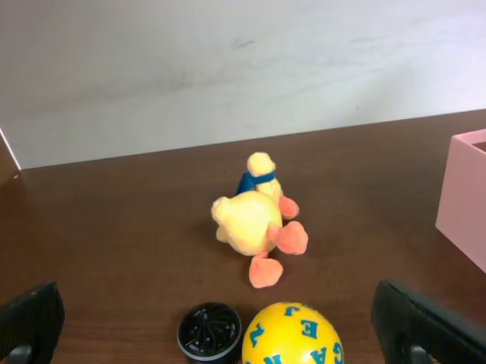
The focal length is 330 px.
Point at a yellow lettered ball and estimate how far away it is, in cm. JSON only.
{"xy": [292, 337], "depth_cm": 20.8}
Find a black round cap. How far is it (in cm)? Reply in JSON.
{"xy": [210, 331], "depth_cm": 25.3}
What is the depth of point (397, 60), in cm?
53.7
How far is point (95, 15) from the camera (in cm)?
55.5
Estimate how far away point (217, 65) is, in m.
0.57
